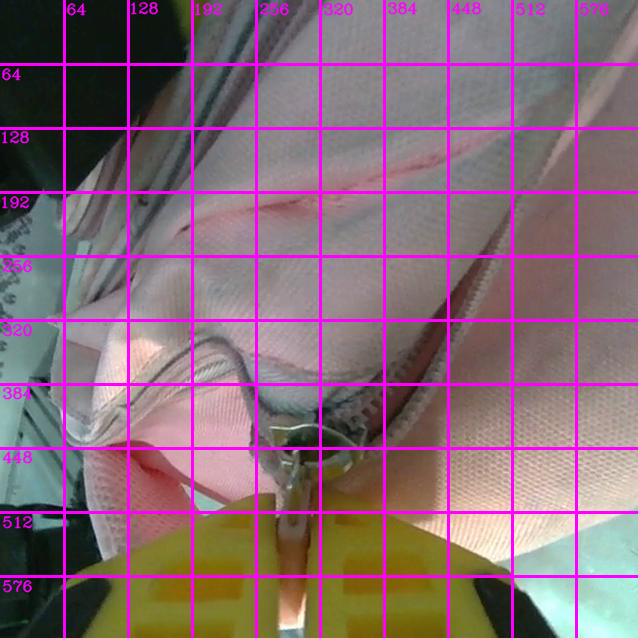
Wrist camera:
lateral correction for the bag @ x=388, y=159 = right: 0.7 in
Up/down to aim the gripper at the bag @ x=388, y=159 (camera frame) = up
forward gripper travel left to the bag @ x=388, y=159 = 0.7 in
